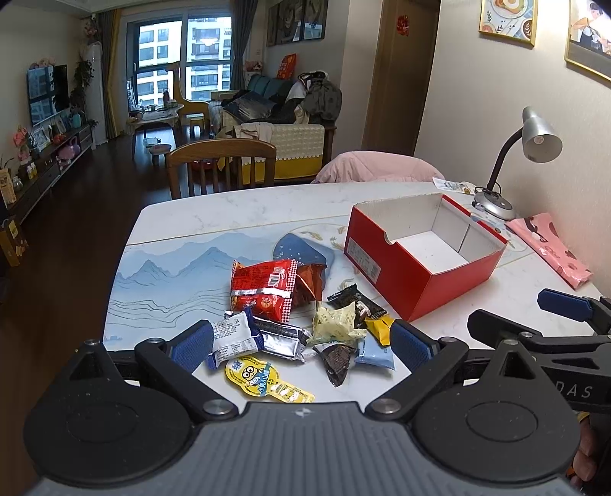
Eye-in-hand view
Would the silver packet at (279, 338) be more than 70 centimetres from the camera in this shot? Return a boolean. False
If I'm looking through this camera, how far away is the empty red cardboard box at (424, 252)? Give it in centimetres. 60.4 centimetres or so.
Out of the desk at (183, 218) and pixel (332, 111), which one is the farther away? Probably pixel (332, 111).
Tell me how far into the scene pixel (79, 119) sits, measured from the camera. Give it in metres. Roughly 2.779 metres.
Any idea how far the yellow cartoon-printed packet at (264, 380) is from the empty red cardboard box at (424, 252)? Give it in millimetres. Somewhere around 452 millimetres.
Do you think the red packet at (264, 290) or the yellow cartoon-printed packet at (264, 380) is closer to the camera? The yellow cartoon-printed packet sits closer.
